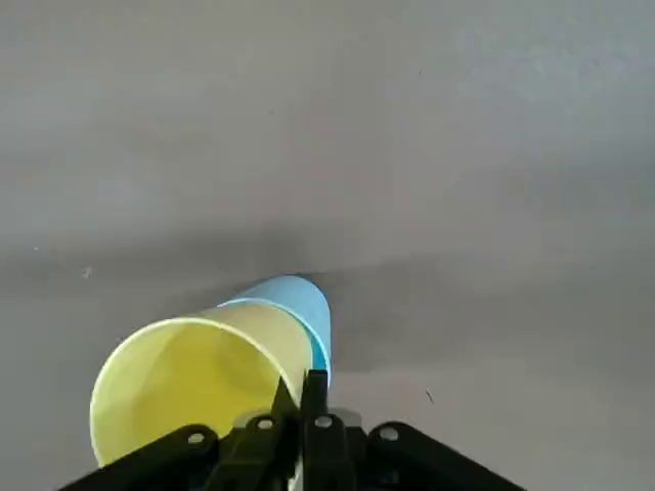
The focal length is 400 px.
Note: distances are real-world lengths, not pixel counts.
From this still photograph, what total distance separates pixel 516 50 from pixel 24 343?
1.398ft

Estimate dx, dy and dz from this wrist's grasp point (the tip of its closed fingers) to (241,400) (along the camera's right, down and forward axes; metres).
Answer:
(-0.038, 0.026, 0.052)

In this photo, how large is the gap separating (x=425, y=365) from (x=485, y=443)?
0.251ft

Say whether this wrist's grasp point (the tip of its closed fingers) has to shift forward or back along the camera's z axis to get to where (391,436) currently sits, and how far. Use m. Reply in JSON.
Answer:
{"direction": "back", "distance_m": 0.055}

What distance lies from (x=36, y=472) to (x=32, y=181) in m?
0.26

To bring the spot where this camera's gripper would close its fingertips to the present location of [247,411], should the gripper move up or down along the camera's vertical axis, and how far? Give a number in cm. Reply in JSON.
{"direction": "down", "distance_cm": 3.0}

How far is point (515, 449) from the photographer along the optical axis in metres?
0.29

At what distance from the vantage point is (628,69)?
9.06 inches

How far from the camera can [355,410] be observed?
300 millimetres

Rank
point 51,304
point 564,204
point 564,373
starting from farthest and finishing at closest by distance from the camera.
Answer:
point 51,304, point 564,373, point 564,204

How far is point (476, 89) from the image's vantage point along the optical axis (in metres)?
0.24

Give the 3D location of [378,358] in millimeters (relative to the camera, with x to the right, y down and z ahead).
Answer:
(36, 81, 289)

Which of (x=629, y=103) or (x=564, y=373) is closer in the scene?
(x=629, y=103)

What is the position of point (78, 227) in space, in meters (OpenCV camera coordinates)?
(-0.190, -0.015, 0.299)

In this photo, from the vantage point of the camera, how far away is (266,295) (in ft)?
0.70

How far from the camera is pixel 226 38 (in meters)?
0.26

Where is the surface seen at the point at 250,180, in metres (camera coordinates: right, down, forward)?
(-0.054, -0.046, 0.274)

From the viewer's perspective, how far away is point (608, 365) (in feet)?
0.88

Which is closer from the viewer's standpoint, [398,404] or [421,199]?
[421,199]

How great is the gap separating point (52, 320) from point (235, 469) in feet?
1.02

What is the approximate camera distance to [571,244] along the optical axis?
25.5cm

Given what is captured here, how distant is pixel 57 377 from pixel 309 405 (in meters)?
0.31

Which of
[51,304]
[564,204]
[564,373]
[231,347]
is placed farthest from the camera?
[51,304]

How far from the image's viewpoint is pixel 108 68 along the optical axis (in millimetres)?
271

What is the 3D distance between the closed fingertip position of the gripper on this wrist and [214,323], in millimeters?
45

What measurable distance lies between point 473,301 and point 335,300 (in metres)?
0.10

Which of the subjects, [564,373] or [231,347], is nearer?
[231,347]
